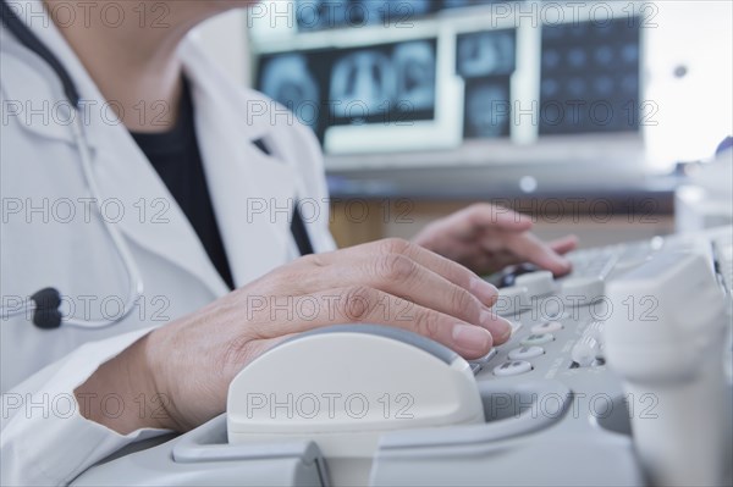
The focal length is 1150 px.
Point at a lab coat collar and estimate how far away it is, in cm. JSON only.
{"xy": [240, 171], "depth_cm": 82.3}
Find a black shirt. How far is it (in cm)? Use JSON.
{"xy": [188, 178], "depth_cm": 81.6}
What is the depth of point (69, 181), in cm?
68.3
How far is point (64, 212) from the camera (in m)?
0.667
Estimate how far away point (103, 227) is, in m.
0.682
